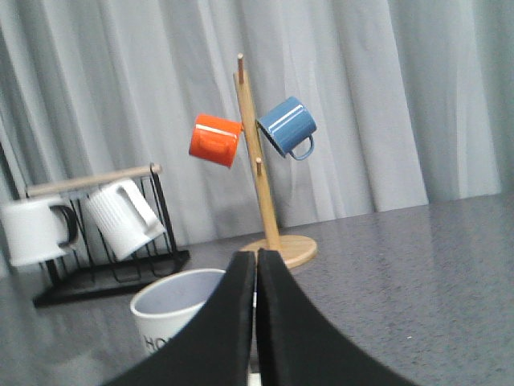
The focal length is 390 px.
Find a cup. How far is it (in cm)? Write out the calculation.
Position in the image: (287, 125)
Endpoints: (273, 144), (311, 117)
Span in pixels = sqrt((311 - 273)^2 + (144 - 117)^2) = 47 px
True span: about 7.3 cm
Distance = focal length * true span / span in pixels = 390 * 7.3 / 47 = 60.6 cm
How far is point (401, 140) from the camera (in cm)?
74.1
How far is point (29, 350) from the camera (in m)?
0.477
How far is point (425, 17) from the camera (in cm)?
69.5
